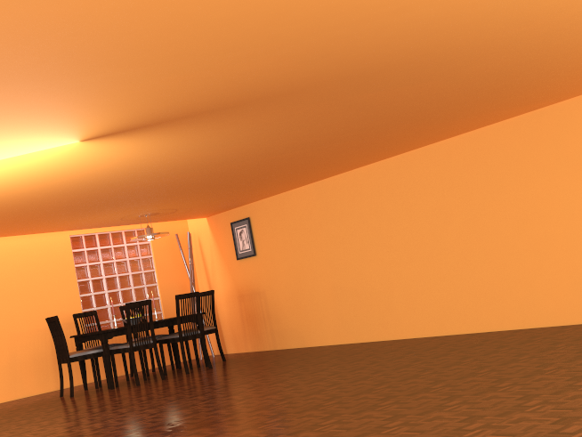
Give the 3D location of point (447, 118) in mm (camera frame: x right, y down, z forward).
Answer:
(1167, -744, 6074)

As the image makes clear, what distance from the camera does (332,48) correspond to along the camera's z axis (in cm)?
369

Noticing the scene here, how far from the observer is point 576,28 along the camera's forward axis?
4.20m

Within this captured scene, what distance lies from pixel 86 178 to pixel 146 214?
2741 mm

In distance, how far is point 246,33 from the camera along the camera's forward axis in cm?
324

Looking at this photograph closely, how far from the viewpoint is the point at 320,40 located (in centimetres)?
354

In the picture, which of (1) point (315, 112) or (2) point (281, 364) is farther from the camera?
(2) point (281, 364)

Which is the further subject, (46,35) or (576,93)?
(576,93)

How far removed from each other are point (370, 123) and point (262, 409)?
7.34 feet

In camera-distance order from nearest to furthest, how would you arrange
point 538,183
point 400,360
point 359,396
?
1. point 359,396
2. point 400,360
3. point 538,183

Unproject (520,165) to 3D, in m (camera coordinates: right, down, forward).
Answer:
(1.85, -0.42, 6.57)

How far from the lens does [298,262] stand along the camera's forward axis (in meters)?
8.61

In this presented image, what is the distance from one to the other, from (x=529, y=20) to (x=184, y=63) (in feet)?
5.44

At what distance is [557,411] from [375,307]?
4.66 meters

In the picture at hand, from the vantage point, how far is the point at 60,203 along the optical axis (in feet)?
21.6

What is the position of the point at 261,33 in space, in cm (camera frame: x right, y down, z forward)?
(-12, -76, 328)

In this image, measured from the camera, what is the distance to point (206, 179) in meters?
6.78

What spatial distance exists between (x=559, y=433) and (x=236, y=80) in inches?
85.6

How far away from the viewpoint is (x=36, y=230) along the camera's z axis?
799cm

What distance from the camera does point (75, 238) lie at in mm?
9060

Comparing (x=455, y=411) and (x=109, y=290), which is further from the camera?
(x=109, y=290)

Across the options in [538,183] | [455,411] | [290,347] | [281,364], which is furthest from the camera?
[290,347]

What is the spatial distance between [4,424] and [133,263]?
146 inches
